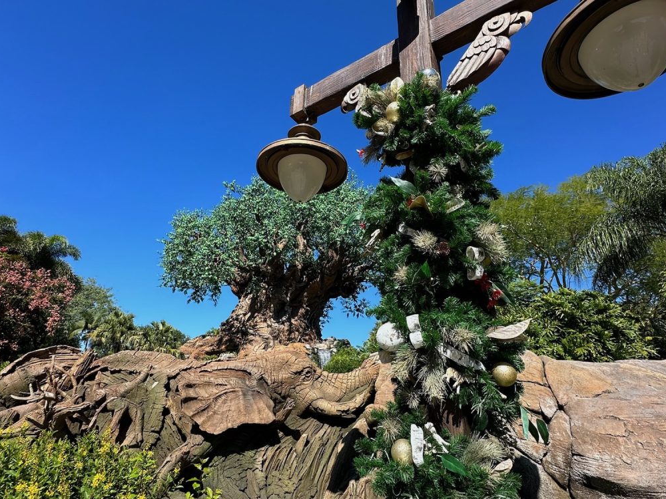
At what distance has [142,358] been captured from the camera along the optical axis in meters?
5.97

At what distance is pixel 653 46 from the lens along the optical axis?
1474mm

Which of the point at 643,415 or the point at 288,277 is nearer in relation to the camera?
the point at 643,415

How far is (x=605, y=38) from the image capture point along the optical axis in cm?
152

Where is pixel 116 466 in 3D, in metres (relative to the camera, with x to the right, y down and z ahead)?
(-1.62, 1.63, 2.68)

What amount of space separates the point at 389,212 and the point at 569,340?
591 cm

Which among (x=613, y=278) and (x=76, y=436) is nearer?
(x=76, y=436)

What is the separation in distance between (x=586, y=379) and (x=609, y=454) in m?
1.06

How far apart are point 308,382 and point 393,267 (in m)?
3.57

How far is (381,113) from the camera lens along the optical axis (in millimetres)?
2099

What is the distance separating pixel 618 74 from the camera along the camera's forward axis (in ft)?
5.15

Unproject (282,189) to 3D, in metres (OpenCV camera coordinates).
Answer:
(-0.37, -0.45, 2.63)

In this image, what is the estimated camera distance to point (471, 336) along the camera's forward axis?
58.4 inches

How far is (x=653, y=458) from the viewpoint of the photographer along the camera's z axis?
9.65ft

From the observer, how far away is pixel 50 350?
7.04 metres

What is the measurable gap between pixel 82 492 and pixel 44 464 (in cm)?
35

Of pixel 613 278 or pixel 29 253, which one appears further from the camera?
pixel 29 253

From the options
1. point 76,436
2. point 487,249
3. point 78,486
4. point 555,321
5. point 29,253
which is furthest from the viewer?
point 29,253

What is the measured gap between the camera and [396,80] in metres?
2.09

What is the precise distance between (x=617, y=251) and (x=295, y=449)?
39.4 feet

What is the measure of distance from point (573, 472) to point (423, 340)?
2.94 m

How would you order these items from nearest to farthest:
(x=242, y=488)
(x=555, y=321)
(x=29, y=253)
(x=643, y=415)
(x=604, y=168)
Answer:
(x=643, y=415) < (x=242, y=488) < (x=555, y=321) < (x=604, y=168) < (x=29, y=253)

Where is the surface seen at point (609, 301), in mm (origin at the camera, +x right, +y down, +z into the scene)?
(5386, 1003, 6934)
